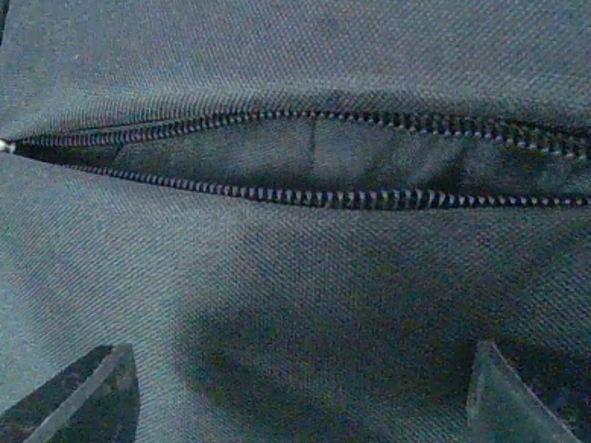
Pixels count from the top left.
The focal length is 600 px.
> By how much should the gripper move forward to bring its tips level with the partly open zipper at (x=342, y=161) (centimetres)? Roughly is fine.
To be level with the partly open zipper at (x=342, y=161), the gripper must still advance 2 cm.
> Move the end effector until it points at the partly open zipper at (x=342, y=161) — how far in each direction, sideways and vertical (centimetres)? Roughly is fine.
The horizontal and vertical correction to target the partly open zipper at (x=342, y=161) is 1 cm to the right and 3 cm up.
